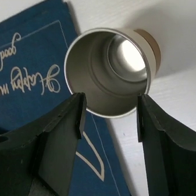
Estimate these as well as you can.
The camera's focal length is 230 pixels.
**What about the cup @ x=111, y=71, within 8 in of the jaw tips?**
yes

